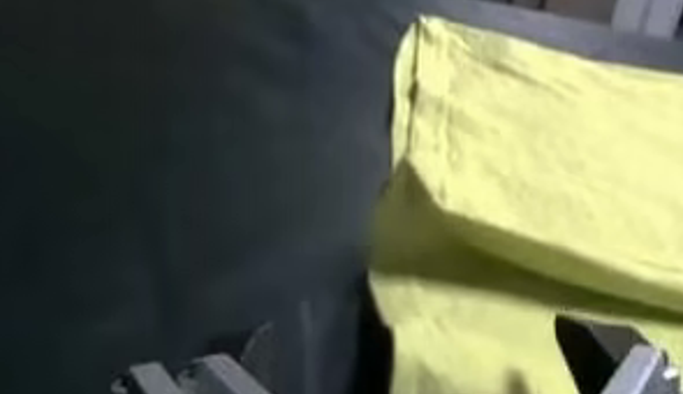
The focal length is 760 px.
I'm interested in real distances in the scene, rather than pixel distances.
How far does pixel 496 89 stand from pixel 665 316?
0.613 feet

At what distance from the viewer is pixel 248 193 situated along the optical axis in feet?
1.035

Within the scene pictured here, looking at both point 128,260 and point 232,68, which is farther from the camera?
point 232,68

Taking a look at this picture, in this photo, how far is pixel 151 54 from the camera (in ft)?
1.345

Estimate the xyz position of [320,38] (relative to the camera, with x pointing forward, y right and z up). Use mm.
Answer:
(464, -12, 97)

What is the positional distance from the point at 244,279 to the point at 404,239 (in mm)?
61

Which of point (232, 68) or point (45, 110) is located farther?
point (232, 68)

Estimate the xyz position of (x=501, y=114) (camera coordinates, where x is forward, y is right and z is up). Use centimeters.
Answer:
(40.2, 8.6, 4.4)

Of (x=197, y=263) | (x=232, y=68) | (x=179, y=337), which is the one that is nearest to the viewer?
(x=179, y=337)

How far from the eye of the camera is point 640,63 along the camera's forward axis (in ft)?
1.693

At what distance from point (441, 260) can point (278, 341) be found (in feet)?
0.234

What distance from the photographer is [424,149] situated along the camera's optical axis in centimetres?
35.6

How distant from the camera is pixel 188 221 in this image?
29.4cm

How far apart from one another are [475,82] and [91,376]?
0.922 feet

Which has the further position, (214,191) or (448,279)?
(214,191)

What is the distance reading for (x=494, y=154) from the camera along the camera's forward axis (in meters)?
0.365

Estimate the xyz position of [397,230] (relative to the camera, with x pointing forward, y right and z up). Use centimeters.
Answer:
(29.1, 2.2, -1.2)

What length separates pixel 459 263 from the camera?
0.286 m

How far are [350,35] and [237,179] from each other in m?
0.184

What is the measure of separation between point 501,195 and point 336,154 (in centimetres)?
7.7

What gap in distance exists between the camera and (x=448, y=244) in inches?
11.43

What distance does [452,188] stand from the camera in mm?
331

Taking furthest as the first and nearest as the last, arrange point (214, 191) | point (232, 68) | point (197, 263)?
point (232, 68) → point (214, 191) → point (197, 263)
